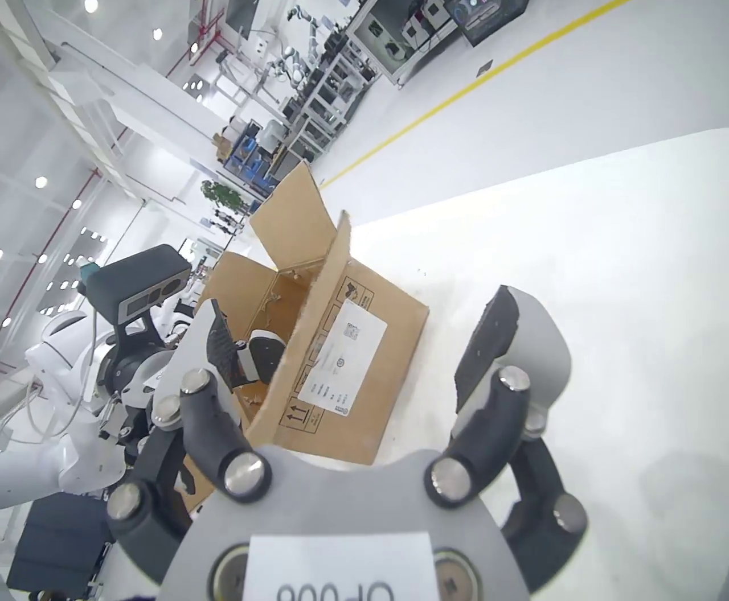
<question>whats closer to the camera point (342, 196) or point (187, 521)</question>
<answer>point (187, 521)</answer>
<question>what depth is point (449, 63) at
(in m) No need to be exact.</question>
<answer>2.3 m</answer>
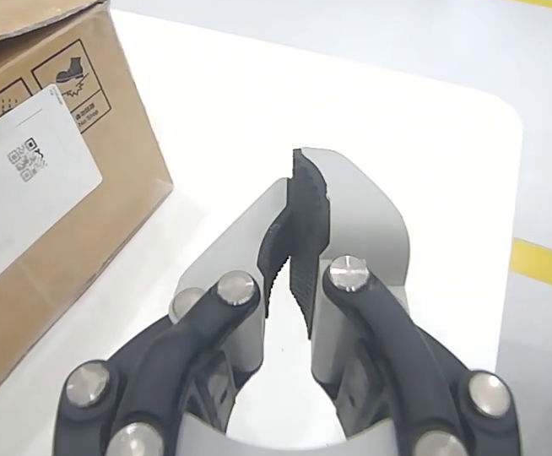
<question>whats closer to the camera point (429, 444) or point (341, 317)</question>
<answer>point (429, 444)</answer>
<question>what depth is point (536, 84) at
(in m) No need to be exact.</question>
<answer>1.3 m</answer>
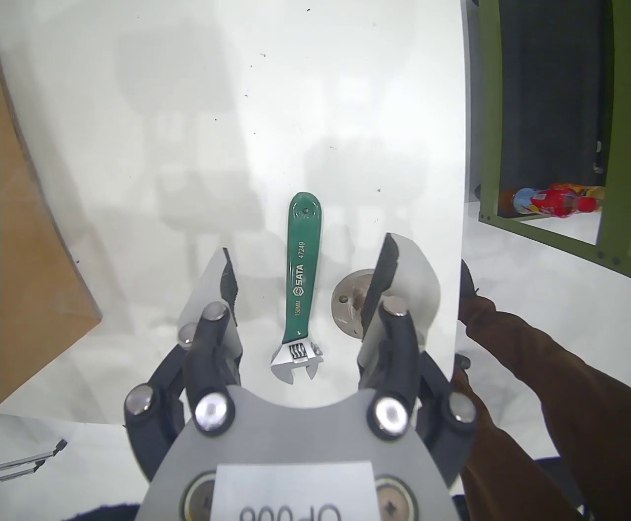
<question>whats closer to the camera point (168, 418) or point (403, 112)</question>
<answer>point (168, 418)</answer>
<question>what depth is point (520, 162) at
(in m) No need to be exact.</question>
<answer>0.6 m</answer>
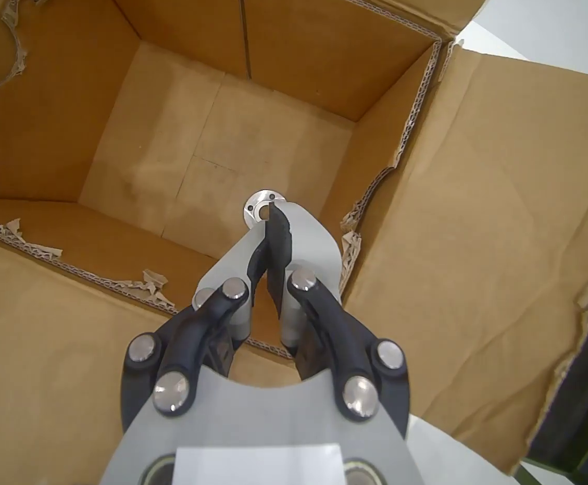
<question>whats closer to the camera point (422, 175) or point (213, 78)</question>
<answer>point (422, 175)</answer>
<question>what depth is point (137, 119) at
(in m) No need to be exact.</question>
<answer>0.3 m</answer>
